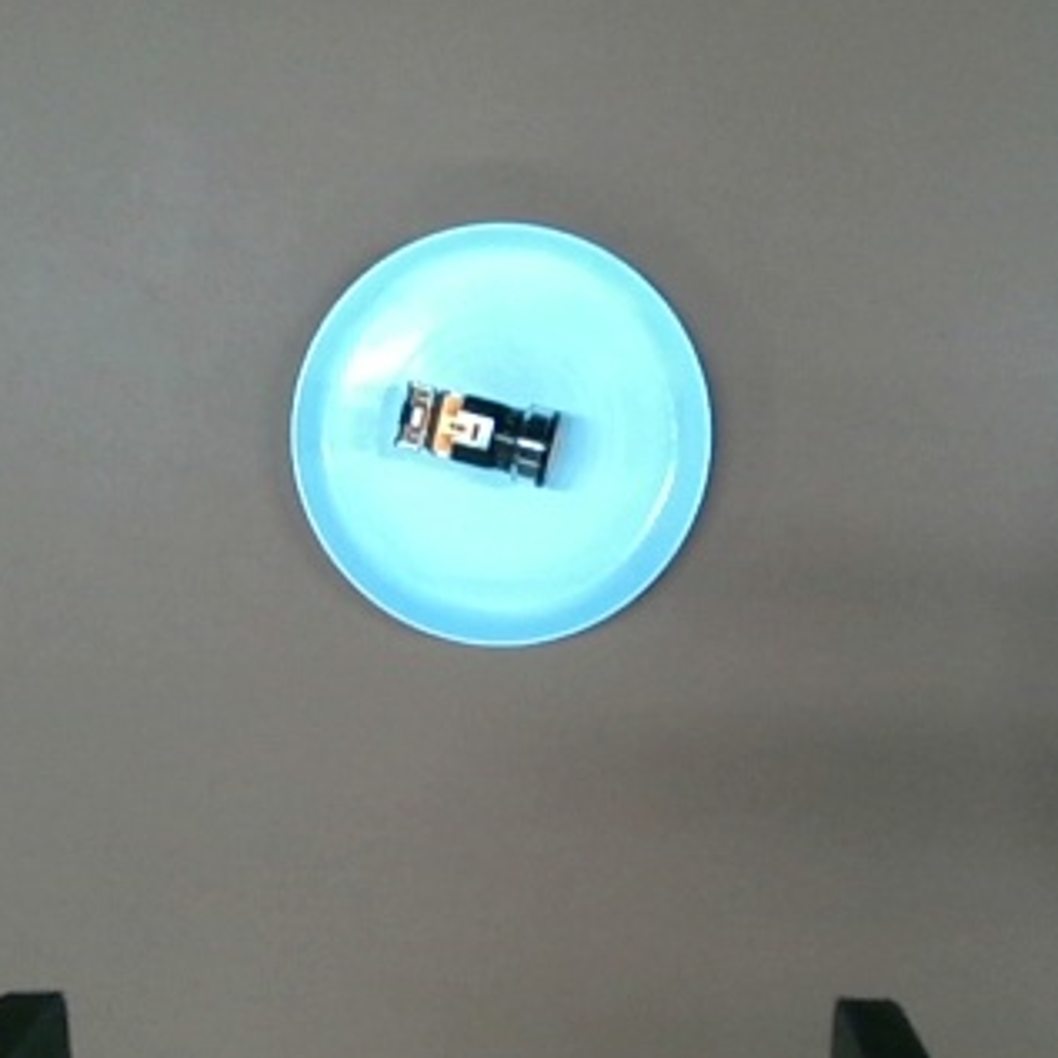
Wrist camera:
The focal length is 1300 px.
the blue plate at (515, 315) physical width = 7.3 in
